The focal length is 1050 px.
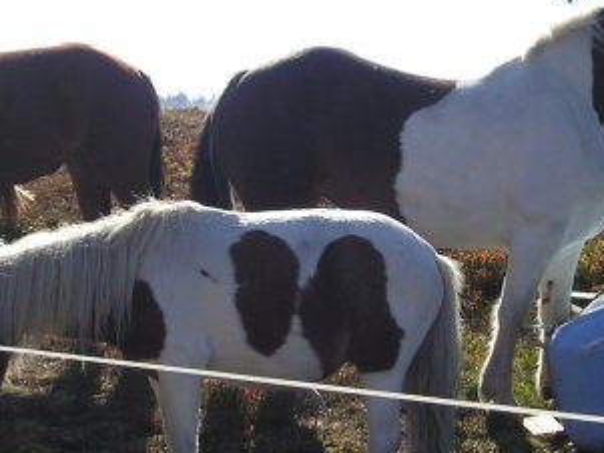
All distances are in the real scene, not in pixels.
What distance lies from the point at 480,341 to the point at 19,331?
507 cm

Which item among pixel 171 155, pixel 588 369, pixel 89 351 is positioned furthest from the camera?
pixel 171 155

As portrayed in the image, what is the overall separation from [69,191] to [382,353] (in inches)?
469

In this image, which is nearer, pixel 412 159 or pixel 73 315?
pixel 73 315

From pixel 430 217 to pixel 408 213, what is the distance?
16cm

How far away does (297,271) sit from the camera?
17.4ft

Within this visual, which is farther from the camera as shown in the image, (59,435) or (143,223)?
(59,435)

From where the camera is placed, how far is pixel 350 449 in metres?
6.79

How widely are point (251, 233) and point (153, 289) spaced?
1.90ft

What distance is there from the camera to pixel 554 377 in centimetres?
673

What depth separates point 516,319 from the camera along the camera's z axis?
7004 millimetres

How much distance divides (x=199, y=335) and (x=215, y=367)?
0.24m

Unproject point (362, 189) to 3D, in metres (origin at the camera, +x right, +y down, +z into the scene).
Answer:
(0.43, -0.27, 7.53)

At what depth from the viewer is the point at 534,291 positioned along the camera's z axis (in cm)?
705

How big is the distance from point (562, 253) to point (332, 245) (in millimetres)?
2870

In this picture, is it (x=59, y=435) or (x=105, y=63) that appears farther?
(x=105, y=63)

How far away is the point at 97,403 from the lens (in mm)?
7648

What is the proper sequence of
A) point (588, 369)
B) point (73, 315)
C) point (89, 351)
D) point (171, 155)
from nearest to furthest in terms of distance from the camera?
point (73, 315) < point (588, 369) < point (89, 351) < point (171, 155)

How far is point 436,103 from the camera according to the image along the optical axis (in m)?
7.41

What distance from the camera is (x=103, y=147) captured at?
936cm

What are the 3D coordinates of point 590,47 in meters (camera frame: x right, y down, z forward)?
(2.02, -1.25, 7.22)

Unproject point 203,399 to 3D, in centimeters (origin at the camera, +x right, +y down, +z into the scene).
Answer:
(-70, 124, 755)

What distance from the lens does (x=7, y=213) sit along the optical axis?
38.3 ft
